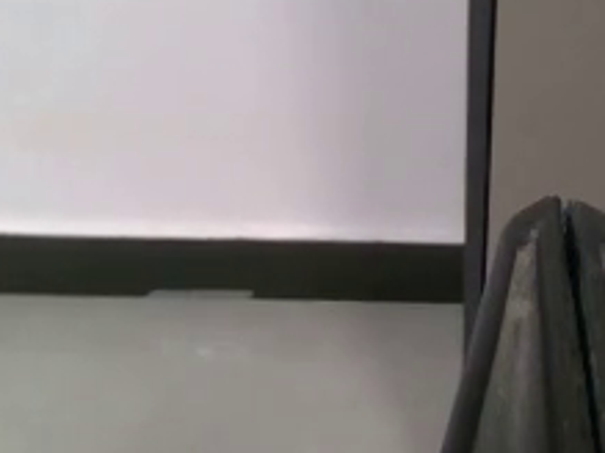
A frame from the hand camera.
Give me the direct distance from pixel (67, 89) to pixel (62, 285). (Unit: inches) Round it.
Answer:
7 in
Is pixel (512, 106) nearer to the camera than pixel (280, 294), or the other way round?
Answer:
Pixel (512, 106)
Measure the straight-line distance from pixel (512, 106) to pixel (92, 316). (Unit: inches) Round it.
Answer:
18 in
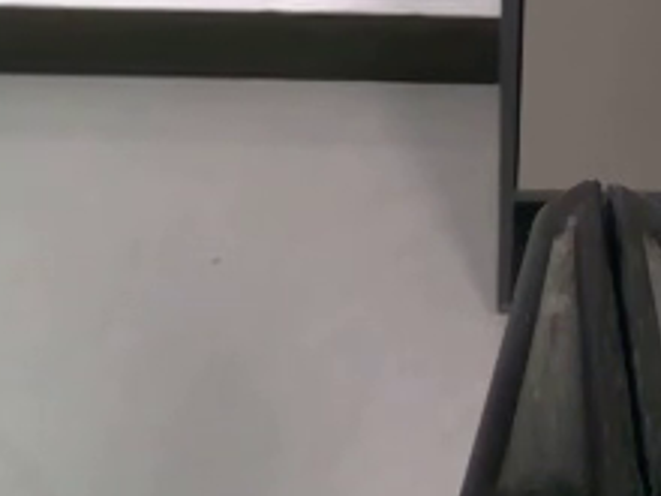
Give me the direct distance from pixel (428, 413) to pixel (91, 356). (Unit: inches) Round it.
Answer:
8 in
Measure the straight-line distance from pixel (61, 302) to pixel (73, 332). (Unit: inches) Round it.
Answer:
1 in
